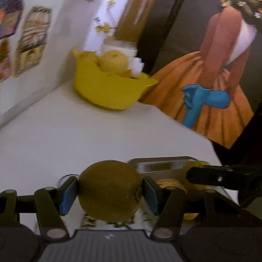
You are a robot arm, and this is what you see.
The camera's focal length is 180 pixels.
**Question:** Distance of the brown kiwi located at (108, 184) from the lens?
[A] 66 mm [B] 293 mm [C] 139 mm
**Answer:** C

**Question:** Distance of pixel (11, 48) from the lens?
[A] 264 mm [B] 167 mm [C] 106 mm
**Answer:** B

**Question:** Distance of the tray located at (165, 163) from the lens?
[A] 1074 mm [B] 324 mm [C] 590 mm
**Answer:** B

